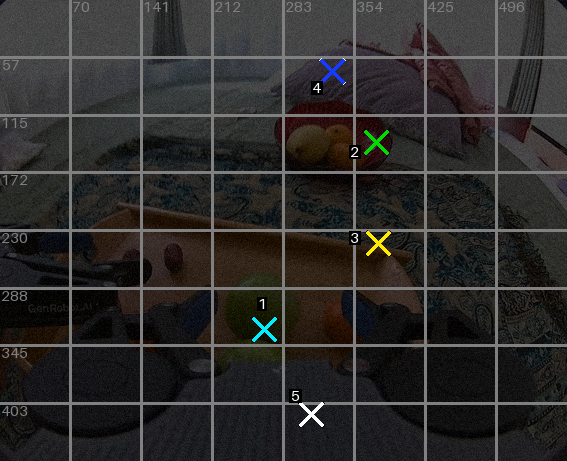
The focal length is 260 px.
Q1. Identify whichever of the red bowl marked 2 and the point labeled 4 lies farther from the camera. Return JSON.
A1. {"answer": "point labeled 4"}

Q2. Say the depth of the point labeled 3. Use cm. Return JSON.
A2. {"answer_cm": 31.5}

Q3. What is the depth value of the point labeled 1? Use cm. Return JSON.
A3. {"answer_cm": 17.4}

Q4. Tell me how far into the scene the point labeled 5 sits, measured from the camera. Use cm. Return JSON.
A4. {"answer_cm": 4.2}

